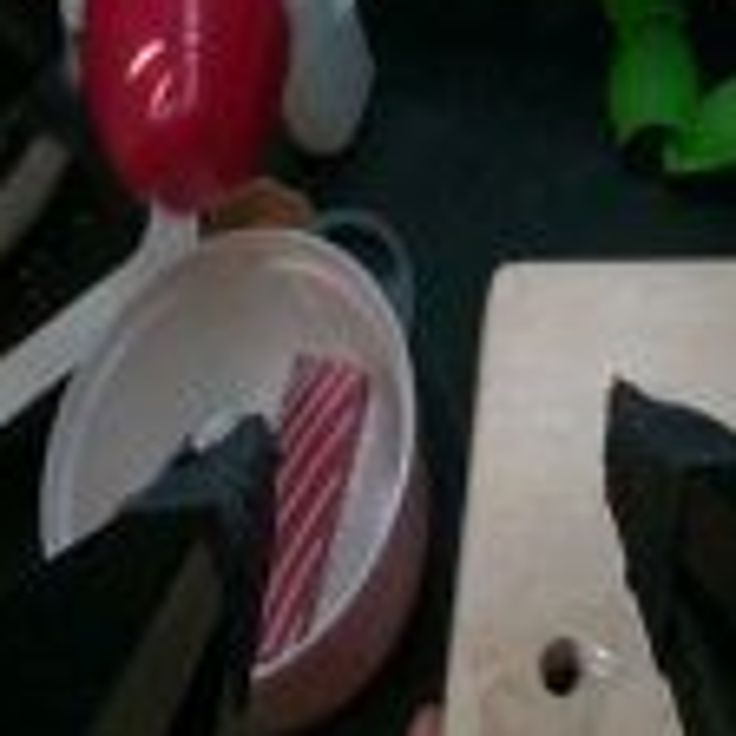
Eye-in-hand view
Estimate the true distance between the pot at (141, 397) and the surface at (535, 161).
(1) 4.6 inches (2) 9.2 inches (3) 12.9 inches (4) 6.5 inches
(4)
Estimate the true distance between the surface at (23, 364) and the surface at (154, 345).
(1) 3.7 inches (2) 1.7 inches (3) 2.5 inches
(3)
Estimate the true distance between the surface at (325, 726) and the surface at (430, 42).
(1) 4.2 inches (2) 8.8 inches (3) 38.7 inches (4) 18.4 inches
(2)
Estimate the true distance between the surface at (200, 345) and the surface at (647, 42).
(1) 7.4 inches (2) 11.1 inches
(1)
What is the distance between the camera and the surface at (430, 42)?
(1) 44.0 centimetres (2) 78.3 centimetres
(1)
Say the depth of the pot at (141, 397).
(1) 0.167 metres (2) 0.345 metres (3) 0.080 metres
(2)
